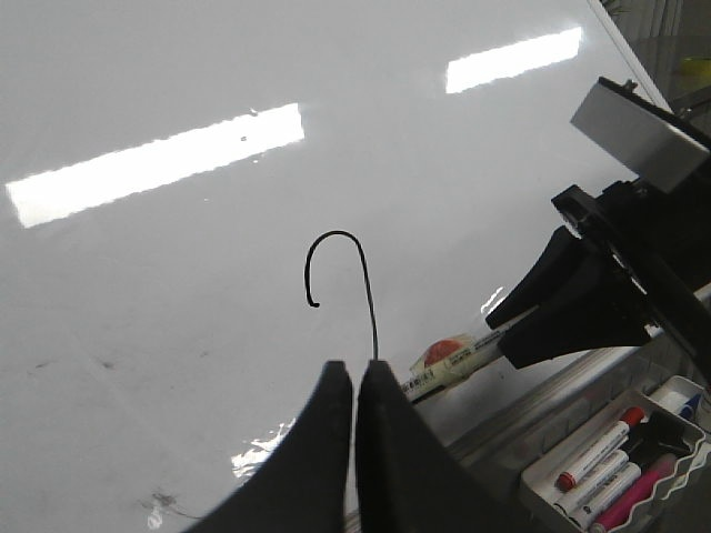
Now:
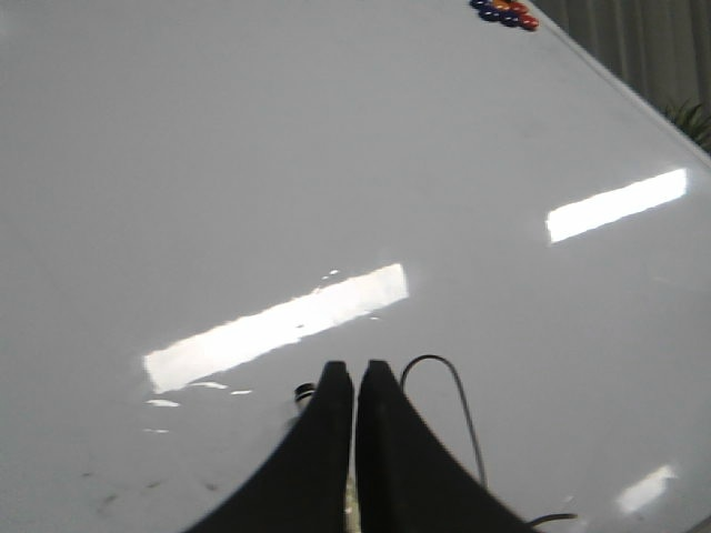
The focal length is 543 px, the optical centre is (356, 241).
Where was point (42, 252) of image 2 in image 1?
out of view
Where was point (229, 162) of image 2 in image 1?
out of view
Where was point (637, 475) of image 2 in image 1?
hidden
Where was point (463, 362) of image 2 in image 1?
[370, 238]
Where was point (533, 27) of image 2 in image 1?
out of view
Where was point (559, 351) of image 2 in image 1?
[459, 229]
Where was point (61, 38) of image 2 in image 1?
out of view
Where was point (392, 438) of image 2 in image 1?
on the gripper
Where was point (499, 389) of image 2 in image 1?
[401, 265]
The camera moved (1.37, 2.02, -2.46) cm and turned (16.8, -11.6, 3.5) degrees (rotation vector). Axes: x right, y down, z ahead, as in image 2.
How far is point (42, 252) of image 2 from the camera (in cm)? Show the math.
In image 1: out of view, so can't triangulate
Depth ≈ 36.7 cm
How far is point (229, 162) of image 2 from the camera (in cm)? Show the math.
In image 1: out of view, so can't triangulate
Depth ≈ 44.7 cm
